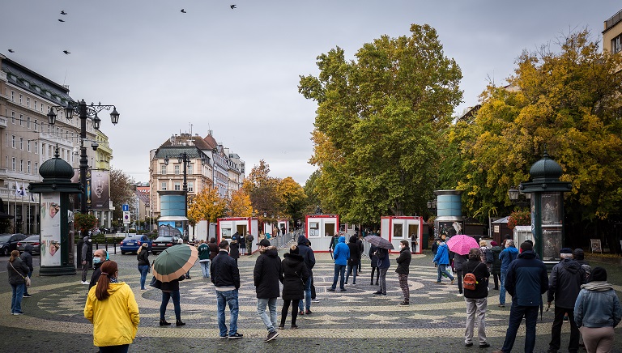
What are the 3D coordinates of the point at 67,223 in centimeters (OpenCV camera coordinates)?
(-1064, 204, 2636)

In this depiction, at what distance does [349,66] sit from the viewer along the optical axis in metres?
47.9

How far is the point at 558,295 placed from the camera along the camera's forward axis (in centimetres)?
1037

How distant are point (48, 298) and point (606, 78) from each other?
31.2 metres

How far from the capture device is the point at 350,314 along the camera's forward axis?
48.4 ft

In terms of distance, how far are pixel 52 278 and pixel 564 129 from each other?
27621mm

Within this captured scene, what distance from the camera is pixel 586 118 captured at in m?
33.8

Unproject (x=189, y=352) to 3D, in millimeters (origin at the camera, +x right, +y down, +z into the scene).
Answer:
(-2098, 3032, 10375)

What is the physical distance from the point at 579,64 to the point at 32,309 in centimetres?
3185

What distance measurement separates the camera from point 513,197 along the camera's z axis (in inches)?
1161

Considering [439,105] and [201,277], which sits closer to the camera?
[201,277]

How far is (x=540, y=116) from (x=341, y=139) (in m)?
16.7

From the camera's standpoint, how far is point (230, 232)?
4172 cm

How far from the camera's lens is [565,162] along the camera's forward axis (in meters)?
33.9

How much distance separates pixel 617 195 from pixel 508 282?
87.6ft

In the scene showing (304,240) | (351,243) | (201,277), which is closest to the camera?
(304,240)

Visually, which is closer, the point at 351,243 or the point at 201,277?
the point at 351,243

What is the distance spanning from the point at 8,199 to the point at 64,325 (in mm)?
62477

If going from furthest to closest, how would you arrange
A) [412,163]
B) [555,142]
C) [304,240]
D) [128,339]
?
[412,163] → [555,142] → [304,240] → [128,339]

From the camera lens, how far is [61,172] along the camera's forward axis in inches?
1040

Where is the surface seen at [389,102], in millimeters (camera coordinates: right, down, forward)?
(5916, -5610, 45625)

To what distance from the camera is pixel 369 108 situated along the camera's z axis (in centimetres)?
4881
